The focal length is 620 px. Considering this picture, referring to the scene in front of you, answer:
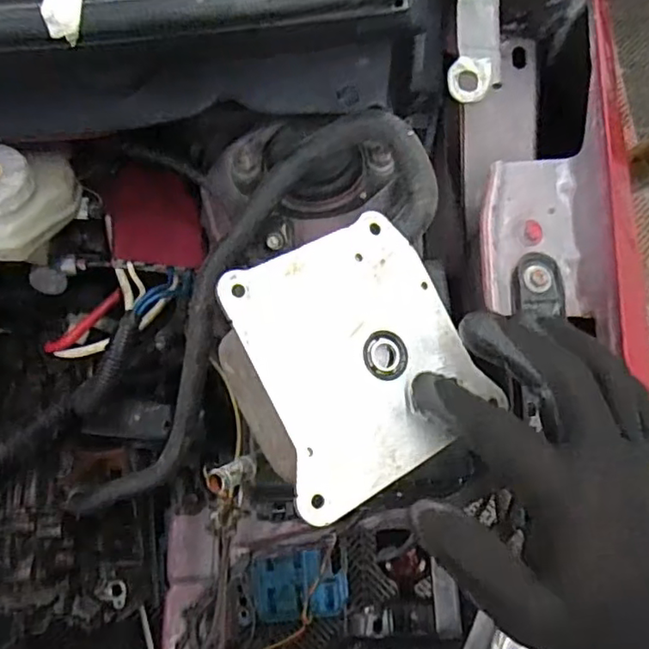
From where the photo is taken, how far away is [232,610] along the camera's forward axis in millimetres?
582

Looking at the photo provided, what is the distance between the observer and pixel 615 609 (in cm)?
27.0

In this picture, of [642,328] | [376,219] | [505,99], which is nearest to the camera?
[376,219]

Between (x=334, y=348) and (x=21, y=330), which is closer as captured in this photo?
(x=334, y=348)

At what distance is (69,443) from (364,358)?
43.8 centimetres

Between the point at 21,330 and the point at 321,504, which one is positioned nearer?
the point at 321,504

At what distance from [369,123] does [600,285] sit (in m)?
0.176

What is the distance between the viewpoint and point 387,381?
310 mm

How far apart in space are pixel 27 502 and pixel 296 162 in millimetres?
461

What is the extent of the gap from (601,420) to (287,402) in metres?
0.143

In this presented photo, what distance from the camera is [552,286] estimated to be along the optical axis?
389 millimetres

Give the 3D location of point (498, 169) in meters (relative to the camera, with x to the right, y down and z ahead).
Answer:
(0.112, -0.099, 0.404)

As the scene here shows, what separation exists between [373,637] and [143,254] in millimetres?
332

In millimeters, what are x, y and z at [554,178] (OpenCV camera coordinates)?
(150, -95, 413)

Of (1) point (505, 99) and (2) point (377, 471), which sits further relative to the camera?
(1) point (505, 99)

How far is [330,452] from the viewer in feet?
0.956

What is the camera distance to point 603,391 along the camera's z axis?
0.285 meters

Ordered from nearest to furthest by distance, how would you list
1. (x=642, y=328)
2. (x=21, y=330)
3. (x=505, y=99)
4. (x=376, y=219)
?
(x=376, y=219), (x=642, y=328), (x=505, y=99), (x=21, y=330)

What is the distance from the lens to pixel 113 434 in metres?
0.565

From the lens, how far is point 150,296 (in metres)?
0.484

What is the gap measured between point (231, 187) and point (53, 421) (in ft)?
0.935

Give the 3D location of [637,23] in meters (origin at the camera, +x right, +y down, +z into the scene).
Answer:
(0.935, -0.899, 1.917)

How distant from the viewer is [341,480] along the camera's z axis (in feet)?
0.949
